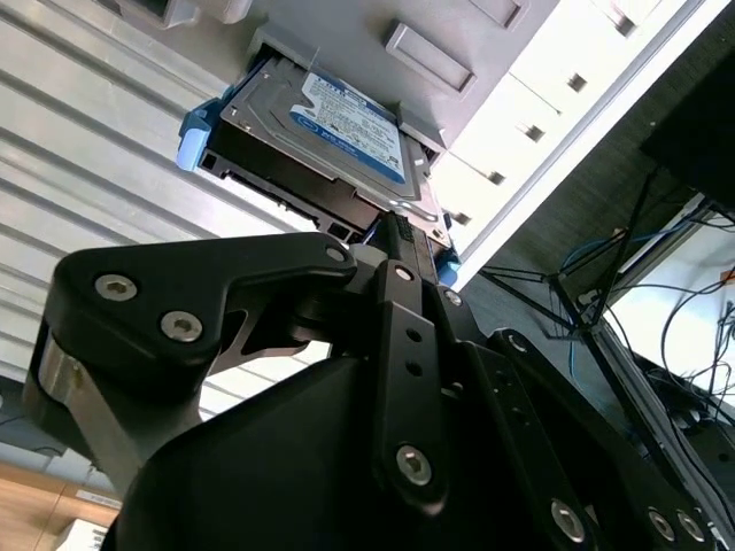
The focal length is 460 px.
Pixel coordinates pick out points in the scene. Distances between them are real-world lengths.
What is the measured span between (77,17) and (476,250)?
312 mm

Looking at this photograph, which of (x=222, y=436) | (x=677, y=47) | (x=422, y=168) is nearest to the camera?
(x=222, y=436)

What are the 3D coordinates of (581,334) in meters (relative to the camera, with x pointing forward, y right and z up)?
(1.071, 0.511, -0.147)

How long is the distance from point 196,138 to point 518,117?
0.768ft

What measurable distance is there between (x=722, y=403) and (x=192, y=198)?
176.5 centimetres

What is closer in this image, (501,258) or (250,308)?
(250,308)

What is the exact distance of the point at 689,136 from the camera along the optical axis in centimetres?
104.3

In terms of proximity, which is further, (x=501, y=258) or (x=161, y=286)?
(x=501, y=258)

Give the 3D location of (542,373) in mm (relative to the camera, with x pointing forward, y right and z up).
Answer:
(104, 40, -23)

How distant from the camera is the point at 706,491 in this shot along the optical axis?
0.838 m

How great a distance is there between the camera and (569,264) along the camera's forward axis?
4.013 ft

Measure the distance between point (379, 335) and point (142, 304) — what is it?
43 millimetres

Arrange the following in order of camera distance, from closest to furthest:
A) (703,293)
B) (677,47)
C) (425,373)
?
(425,373), (677,47), (703,293)

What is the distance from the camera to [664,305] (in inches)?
50.74

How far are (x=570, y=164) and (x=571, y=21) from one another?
3.75 inches

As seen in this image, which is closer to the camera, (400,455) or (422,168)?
(400,455)

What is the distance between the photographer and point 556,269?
1.377m

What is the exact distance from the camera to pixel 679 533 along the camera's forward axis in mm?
76

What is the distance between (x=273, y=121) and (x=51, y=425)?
126 millimetres

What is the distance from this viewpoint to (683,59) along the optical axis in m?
1.040

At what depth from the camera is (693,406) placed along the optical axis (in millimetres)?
1416

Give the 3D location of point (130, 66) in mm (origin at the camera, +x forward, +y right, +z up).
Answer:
(287, -150, 132)

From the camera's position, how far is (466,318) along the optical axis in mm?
115
